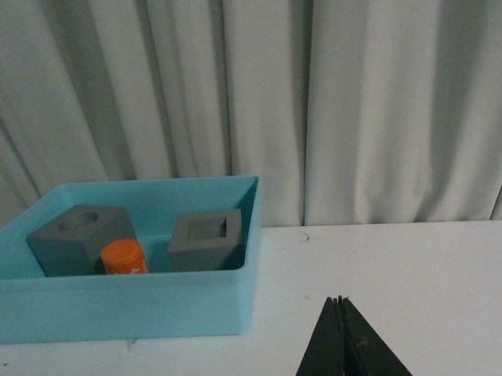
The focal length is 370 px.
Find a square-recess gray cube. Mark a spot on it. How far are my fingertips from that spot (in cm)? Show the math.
Where the fingertips would meet: at (322, 305), depth ~ 10.0 cm
Square-recess gray cube: at (68, 244), depth ~ 45.8 cm
Forward = object depth - fingertip depth = 45.8 - 10.0 = 35.8 cm
Right of the fingertips ~ -29.3 cm
Down from the fingertips ~ 0.4 cm
Straight-line distance = sqrt(forward**2 + right**2 + down**2) = sqrt(35.8**2 + (-29.3)**2 + 0.4**2) = 46.3 cm
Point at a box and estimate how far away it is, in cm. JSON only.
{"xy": [186, 315], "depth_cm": 40.0}
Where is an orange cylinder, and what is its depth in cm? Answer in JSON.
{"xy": [123, 256], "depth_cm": 43.0}
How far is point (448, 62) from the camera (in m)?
0.48
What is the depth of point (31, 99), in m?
0.49
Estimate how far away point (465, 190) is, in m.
0.59
